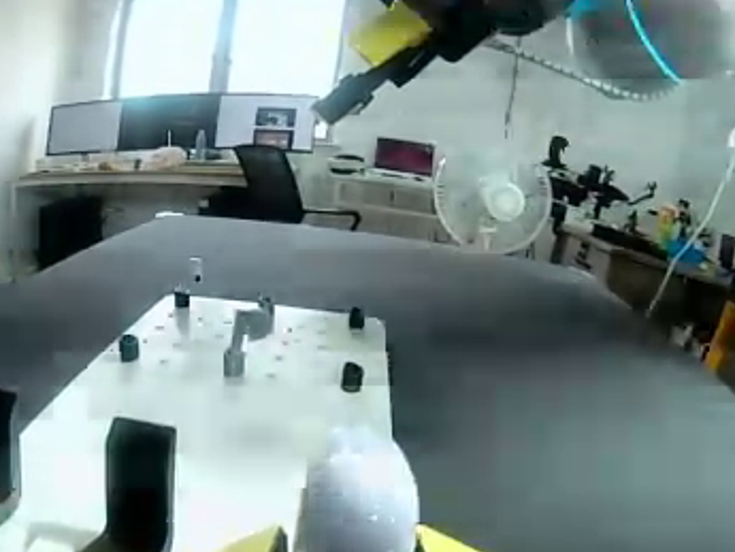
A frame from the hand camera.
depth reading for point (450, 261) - 0.57m
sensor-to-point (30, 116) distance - 2.18m
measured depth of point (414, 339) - 0.30m
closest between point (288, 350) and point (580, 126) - Point (288, 350)
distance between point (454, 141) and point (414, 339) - 2.64m
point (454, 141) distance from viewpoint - 2.73m
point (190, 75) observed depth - 2.73m
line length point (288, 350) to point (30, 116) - 3.07m
